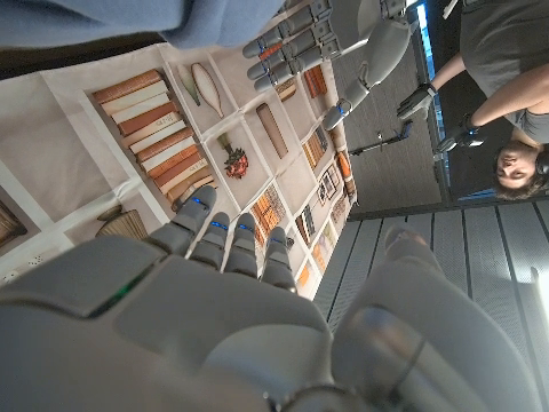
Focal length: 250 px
* **estimated depth of pixel (x=264, y=115):** 0.79 m.
* **pixel (x=476, y=238) observed depth:** 1.71 m.
* **pixel (x=37, y=136) depth value:** 0.38 m.
